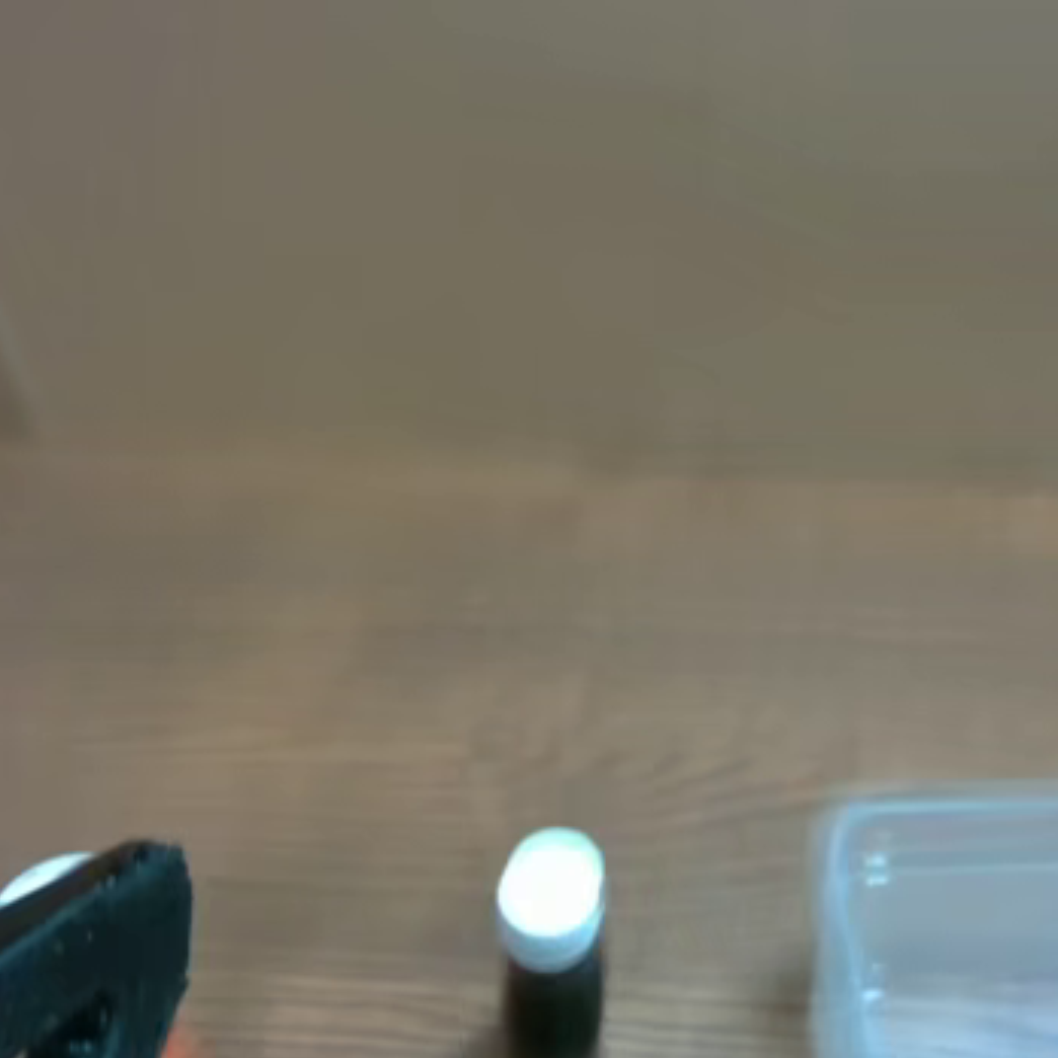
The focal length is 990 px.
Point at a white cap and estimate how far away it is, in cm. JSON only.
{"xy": [554, 867], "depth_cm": 29.5}
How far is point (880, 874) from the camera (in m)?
0.348
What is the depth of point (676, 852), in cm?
43.3
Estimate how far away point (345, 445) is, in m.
0.681
